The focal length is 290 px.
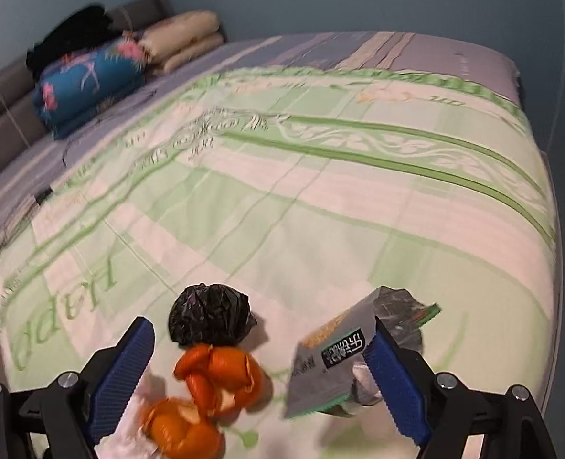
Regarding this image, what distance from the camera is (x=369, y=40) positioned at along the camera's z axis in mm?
1061

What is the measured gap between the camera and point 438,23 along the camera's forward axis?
997 mm

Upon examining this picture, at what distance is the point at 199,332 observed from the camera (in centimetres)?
21.4

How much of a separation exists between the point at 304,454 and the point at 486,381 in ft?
0.466

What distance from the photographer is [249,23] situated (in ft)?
5.161

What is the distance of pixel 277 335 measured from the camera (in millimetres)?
237

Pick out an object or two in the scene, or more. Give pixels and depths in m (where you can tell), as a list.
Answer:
- silver snack wrapper [349,355]
- black bag [210,314]: 0.211 m
- peels [210,402]: 0.185 m

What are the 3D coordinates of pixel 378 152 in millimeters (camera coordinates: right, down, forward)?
(131, -103, 371)

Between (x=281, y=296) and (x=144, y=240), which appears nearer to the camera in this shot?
(x=281, y=296)

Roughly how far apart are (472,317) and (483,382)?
54 mm

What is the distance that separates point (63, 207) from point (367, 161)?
2.044 ft

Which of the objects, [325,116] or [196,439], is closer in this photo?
[196,439]

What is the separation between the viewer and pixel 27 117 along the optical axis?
3.949 ft

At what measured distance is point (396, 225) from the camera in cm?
28.1

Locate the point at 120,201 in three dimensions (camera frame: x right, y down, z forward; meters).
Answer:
(-0.289, -0.053, 0.467)

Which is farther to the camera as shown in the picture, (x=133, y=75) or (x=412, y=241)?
(x=133, y=75)

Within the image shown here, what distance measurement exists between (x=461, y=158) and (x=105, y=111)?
1.507 metres

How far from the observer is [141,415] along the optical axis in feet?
0.571
